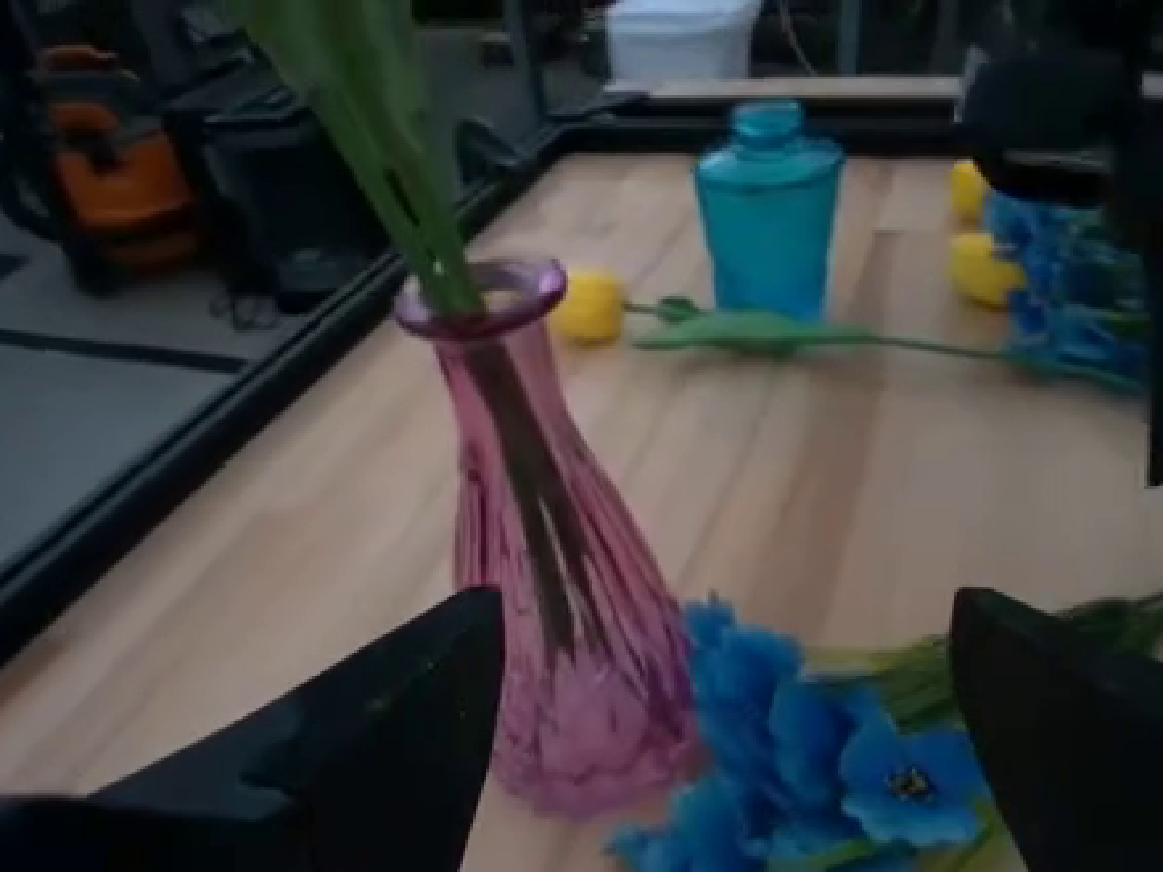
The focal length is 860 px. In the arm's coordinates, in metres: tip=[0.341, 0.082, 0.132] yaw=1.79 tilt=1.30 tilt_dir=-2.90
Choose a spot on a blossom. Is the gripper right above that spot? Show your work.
Blossom: pixel (907, 770)
Going straight down, the gripper lands: below the image
Error right in the image ≈ 0.036 m
Error up in the image ≈ 0.039 m
Image right, in the arm's axes = (cos(yaw), sin(yaw)) = (cos(1.79), sin(1.79)) = (-0.217, 0.976)
Image up, in the arm's axes = (-sin(yaw), cos(yaw)) = (-0.976, -0.217)
Move = error right × image right + error up × image up = 0.036 × (-0.217, 0.976) + 0.039 × (-0.976, -0.217) = (-0.046, 0.027) m
Goal = tip + move = (0.341, 0.082) + (-0.046, 0.027) = (0.295, 0.109) m
Distance to move = √((-0.046)² + 0.027²) = 0.053 m
Lined up (within 0.02 m)? 0.053 ≥ 0.02, so no
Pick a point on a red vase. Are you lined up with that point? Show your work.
Red vase: pixel (596, 741)
Going straight down, the gripper lands: below the image
Error right in the image ≈ -0.037 m
Error up in the image ≈ 0.065 m
Image right, in the arm's axes = (cos(yaw), sin(yaw)) = (cos(1.79), sin(1.79)) = (-0.217, 0.976)
Image up, in the arm's axes = (-sin(yaw), cos(yaw)) = (-0.976, -0.217)
Move = error right × image right + error up × image up = -0.037 × (-0.217, 0.976) + 0.065 × (-0.976, -0.217) = (-0.055, -0.050) m
Goal = tip + move = (0.341, 0.082) + (-0.055, -0.050) = (0.286, 0.032) m
Distance to move = √((-0.055)² + (-0.050)²) = 0.074 m
Lined up (within 0.02 m)? 0.074 ≥ 0.02, so no
